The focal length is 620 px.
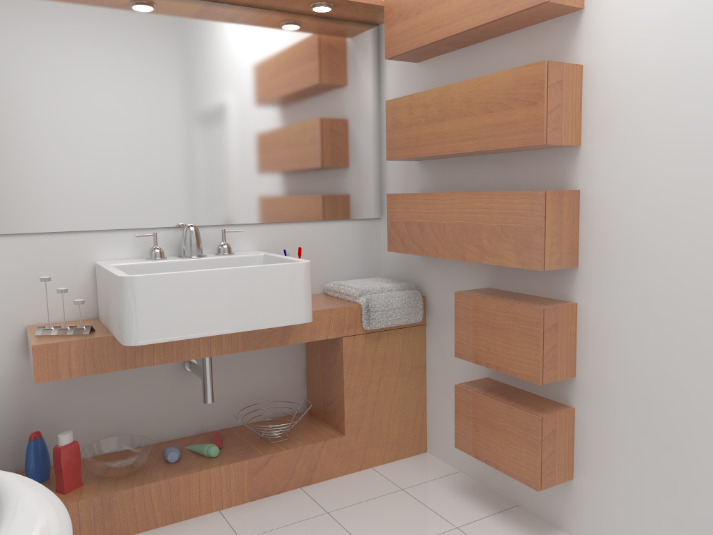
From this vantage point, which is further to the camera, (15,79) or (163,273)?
(15,79)

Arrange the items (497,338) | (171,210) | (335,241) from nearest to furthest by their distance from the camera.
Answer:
(497,338)
(171,210)
(335,241)

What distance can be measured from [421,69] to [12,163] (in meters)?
1.61

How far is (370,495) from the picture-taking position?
2387 millimetres

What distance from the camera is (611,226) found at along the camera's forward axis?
6.08 ft

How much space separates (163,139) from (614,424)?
1.90m

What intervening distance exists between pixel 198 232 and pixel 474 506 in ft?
4.84

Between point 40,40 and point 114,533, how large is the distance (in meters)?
1.73

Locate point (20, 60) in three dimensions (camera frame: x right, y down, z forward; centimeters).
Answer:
(-116, -72, 214)

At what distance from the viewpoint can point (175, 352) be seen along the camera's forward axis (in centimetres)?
216

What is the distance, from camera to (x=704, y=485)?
5.46ft

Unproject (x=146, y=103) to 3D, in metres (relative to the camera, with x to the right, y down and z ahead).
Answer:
(-0.80, -0.63, 2.36)

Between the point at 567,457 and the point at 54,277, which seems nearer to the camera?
the point at 567,457

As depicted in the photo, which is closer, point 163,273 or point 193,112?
point 163,273

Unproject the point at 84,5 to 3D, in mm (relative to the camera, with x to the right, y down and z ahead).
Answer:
(-980, -945, 2226)

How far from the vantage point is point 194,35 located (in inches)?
95.7

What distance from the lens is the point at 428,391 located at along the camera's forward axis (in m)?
2.73

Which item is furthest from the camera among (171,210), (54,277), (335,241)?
(335,241)

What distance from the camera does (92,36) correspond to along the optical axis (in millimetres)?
2249

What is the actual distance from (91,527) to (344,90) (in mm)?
2000

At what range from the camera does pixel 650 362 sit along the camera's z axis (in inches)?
70.0

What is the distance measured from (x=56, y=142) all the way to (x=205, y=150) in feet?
1.77

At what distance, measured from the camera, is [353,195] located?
2.86m
